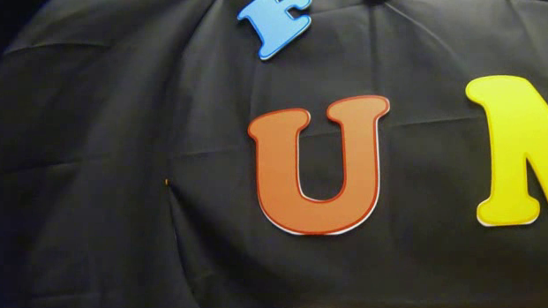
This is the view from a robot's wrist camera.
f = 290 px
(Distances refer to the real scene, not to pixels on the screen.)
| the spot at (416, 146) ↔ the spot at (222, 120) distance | 46 cm |
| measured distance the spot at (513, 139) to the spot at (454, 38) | 27 cm |
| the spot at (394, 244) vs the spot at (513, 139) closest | The spot at (513, 139) |
